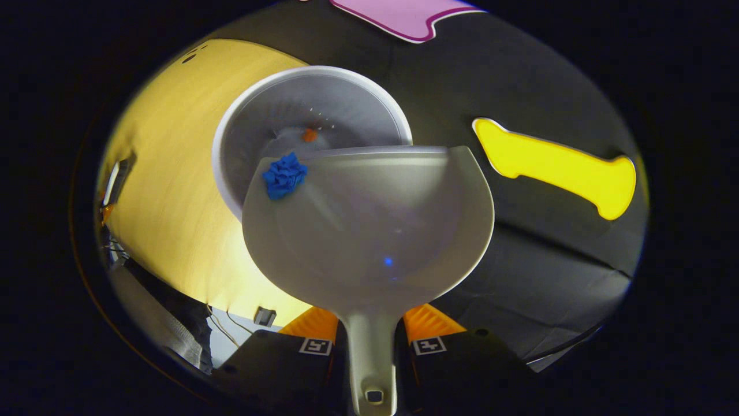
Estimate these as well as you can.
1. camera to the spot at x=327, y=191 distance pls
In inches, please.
Its depth is about 7.1 inches.
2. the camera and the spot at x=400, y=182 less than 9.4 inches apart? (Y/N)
Y
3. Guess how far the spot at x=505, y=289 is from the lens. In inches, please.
Maybe 17.0 inches.
